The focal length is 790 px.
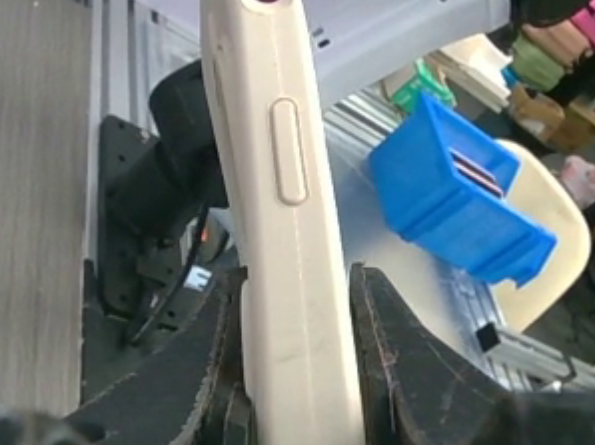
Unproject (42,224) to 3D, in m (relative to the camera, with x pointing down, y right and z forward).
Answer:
(0.001, -0.177, 0.553)

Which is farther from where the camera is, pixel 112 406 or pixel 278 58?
pixel 278 58

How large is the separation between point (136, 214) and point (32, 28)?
8.49 inches

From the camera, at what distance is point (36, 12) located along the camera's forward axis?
2.282 feet

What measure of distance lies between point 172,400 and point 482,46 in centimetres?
145.4

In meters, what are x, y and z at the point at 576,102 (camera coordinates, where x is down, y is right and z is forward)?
(-0.701, 1.629, 4.489)

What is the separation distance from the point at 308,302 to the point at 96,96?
24.79 inches

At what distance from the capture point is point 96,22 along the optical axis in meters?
0.75

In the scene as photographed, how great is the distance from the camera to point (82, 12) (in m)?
0.75

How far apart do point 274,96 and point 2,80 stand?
1.846 ft

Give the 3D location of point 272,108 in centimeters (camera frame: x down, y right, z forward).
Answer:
(-1.5, -0.3, 10.6)

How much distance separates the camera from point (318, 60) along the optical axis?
523 millimetres

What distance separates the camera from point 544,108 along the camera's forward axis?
12.442 feet

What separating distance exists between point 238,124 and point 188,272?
51.6cm

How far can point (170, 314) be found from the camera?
584 millimetres

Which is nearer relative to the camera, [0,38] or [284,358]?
[284,358]

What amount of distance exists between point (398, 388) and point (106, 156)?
0.58 metres

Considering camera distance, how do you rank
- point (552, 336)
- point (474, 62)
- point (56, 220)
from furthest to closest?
point (552, 336) > point (474, 62) > point (56, 220)

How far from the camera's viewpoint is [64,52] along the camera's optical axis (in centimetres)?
69.2

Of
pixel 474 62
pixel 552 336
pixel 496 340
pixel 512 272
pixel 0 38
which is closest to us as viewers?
pixel 0 38

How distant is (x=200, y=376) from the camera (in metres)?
0.09

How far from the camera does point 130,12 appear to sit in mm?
807

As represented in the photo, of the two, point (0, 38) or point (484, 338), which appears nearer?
point (0, 38)
